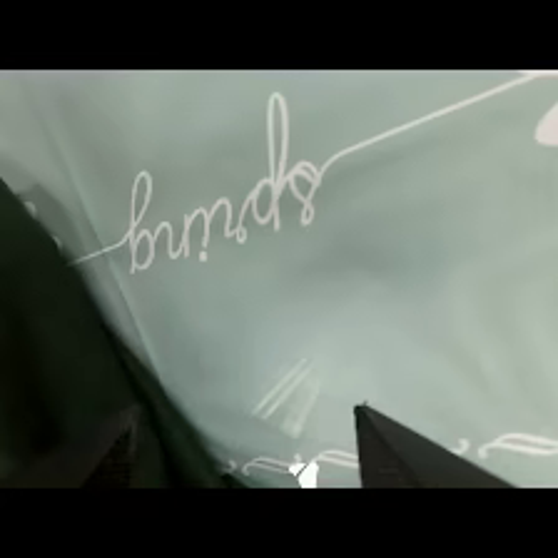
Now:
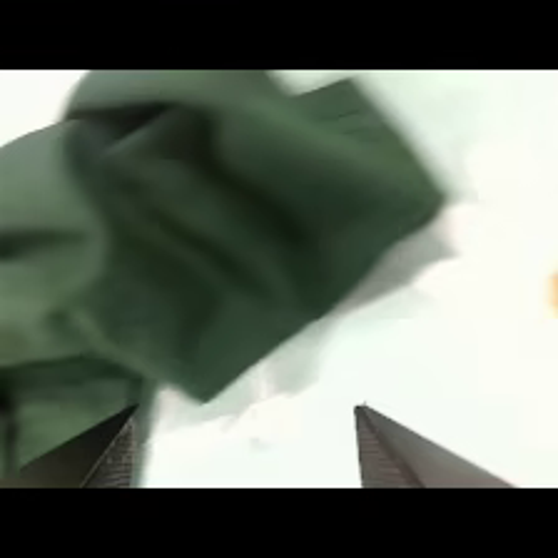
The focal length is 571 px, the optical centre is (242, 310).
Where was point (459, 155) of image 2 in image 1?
out of view
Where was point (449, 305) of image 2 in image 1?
out of view
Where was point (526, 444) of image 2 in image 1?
out of view
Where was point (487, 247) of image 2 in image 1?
out of view
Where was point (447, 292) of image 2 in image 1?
out of view
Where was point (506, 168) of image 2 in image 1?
out of view
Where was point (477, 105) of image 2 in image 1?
out of view
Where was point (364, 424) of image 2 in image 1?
on the gripper
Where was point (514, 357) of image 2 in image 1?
out of view
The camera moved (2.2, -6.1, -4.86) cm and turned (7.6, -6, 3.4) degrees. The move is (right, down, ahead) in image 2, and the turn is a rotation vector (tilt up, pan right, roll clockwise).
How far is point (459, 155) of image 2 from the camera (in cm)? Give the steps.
In image 1: out of view, so can't triangulate
Depth by eye: about 19.8 cm
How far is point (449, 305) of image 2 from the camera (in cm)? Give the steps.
In image 1: out of view, so can't triangulate
Depth by eye: about 21.2 cm
